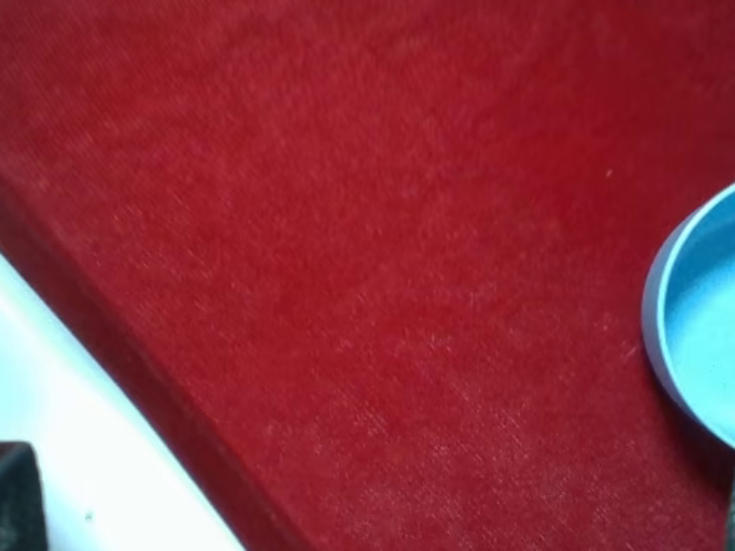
1. Tell me the distance from the camera to point (205,21). Tell me briefly.
Looks like 40.9 centimeters.
2. Is point (449,84) nearer than 80 centimeters to the camera or not? Write 1 for yes and 0 for no.
1
3. Depth reading at point (150,402)? Tell me briefly.
Looks like 41.6 centimeters.
4. What's the distance from my viewpoint to point (712,475)? Tell me briefly.
It's roughly 38.8 centimeters from the lens.
5. Estimate how far from the lens point (617,371) is. Tell me briefly.
About 39.2 centimeters.
6. At what distance from the camera does point (529,379) appear? Tell me briefly.
Close to 39.5 centimeters.
7. Check whether the distance from the camera to point (697,497) exceeds 70 centimeters. Write 1 for yes and 0 for no.
0
